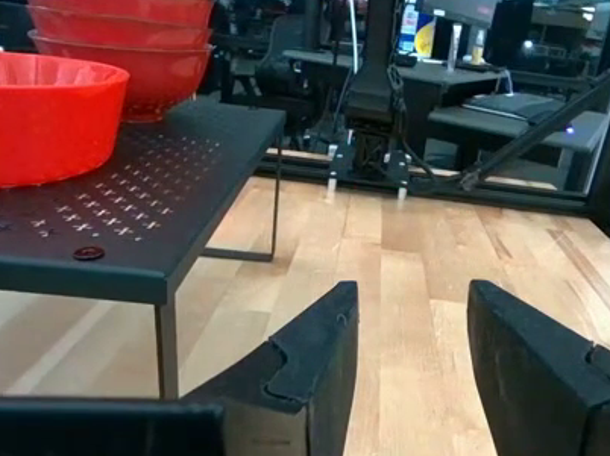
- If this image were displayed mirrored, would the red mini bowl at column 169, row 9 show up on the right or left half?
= right
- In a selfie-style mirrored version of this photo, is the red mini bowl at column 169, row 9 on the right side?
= yes
